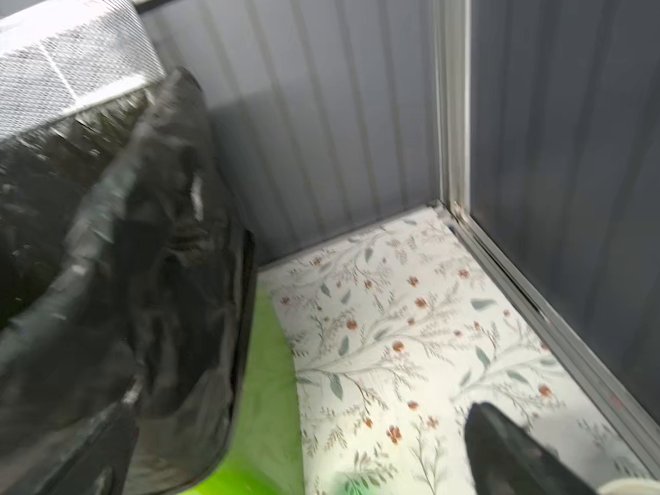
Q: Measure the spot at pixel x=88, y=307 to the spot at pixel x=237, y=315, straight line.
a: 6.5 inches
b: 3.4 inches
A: a
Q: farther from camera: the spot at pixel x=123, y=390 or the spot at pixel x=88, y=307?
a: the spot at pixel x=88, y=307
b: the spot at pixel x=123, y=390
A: b
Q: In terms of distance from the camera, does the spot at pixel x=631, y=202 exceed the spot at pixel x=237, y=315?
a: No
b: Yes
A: b
